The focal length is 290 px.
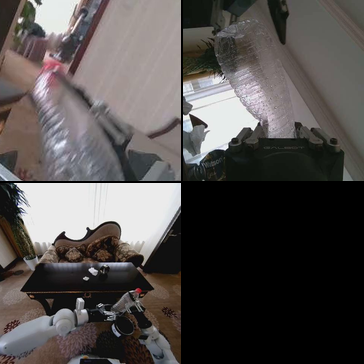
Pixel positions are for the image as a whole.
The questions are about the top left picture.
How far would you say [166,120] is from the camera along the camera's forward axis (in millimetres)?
2442

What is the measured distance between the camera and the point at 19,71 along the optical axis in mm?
3778

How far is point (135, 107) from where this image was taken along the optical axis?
249.7cm

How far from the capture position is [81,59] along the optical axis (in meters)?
2.590

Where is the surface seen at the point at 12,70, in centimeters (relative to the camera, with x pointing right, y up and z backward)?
(-102.9, 26.5, -362.9)

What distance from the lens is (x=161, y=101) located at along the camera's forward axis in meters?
2.433

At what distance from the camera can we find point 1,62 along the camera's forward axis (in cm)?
334.0

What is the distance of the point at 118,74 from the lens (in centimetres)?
250.9

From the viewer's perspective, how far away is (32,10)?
3.746 metres

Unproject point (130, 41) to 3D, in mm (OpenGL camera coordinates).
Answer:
(334, 415, -2451)

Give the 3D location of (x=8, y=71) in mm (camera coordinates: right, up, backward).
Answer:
(-1049, 251, -3566)

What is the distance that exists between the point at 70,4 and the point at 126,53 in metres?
3.139

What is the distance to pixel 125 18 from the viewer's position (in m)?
2.443
